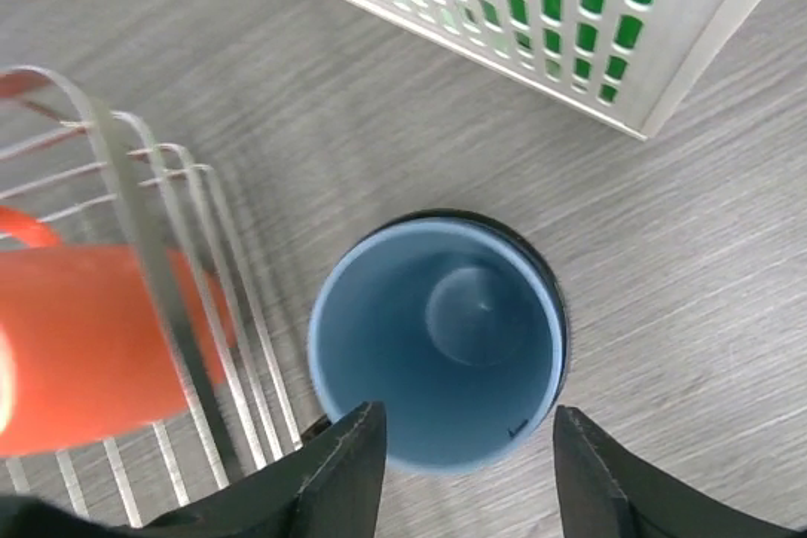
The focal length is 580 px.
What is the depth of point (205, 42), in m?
0.283
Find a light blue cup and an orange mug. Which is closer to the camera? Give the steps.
Light blue cup: pixel (440, 324), depth: about 28.3 cm
Orange mug: pixel (86, 366), depth: about 20.2 cm
Comparison: 20.2 < 28.3
Closer: orange mug
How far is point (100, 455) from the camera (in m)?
0.324
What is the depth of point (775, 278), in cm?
26.7
